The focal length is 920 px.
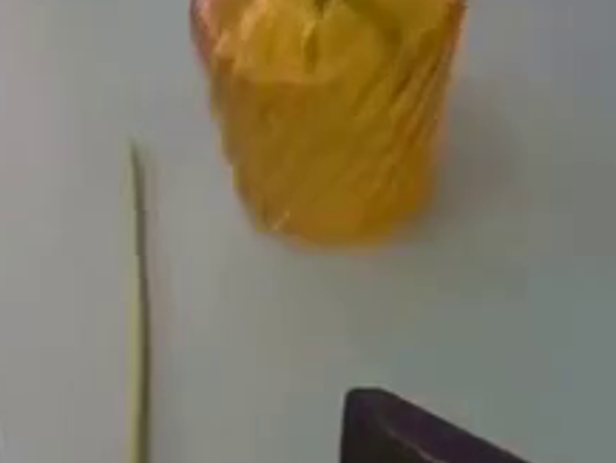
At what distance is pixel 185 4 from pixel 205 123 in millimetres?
69

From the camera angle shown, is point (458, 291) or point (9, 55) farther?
point (9, 55)

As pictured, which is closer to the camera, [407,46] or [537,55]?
[407,46]

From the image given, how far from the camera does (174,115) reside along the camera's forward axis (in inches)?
13.07

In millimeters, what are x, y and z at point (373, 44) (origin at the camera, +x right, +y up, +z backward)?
(15, 47, -243)

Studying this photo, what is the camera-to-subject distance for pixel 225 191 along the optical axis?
30.8cm

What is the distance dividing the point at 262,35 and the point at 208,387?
9.7 cm

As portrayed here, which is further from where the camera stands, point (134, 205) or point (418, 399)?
point (134, 205)

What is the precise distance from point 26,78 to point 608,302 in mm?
216

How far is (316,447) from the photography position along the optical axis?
0.248 metres

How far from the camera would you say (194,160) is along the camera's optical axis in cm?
31.8

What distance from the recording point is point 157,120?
1.086 feet

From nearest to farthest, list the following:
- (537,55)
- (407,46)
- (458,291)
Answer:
(407,46), (458,291), (537,55)

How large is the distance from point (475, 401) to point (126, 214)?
123 mm

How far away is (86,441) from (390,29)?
0.135m

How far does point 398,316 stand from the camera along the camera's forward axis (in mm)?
275

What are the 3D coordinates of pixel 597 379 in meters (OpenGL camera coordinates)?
(0.072, -0.039, -0.261)

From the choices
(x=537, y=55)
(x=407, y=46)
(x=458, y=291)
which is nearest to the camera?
(x=407, y=46)

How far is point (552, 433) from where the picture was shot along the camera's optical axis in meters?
0.251

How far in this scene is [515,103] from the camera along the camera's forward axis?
1.081 ft

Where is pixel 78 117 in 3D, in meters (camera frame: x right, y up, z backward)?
(-0.085, 0.042, -0.333)

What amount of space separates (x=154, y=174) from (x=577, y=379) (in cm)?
14.4

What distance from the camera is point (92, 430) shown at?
0.823 ft
